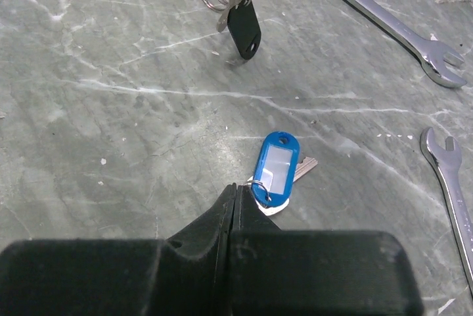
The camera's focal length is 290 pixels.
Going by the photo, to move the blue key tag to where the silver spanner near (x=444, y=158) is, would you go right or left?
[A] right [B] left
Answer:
A
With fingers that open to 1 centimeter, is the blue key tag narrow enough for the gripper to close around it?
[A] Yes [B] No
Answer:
B
